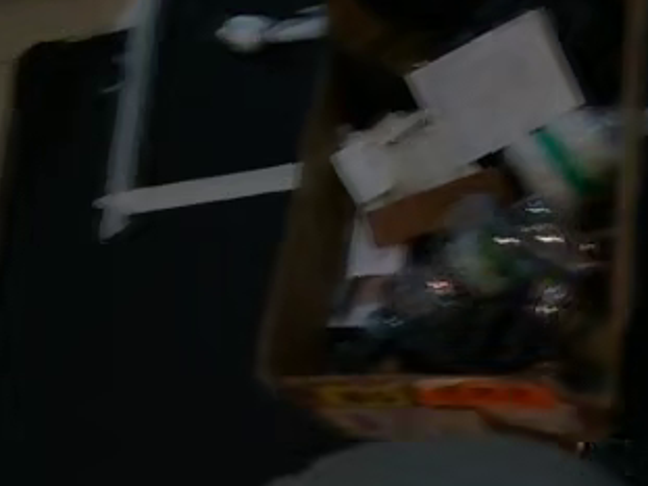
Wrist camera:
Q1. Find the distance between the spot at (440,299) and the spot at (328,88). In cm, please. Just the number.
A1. 21.0

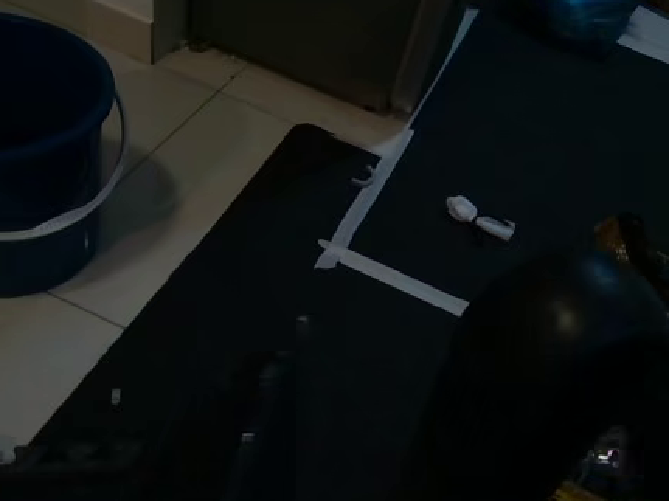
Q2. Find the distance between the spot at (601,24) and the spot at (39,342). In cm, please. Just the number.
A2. 139.3

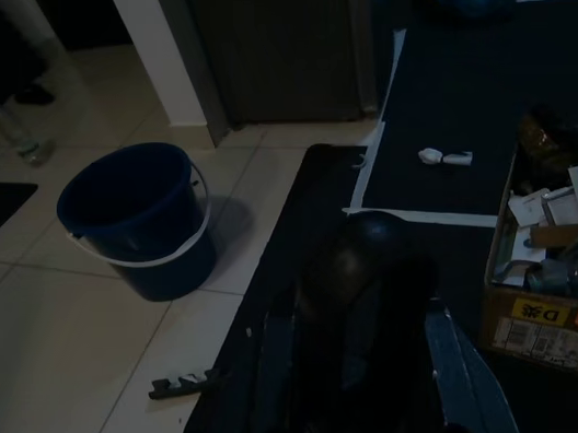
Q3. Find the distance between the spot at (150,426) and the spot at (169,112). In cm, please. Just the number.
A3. 83.0

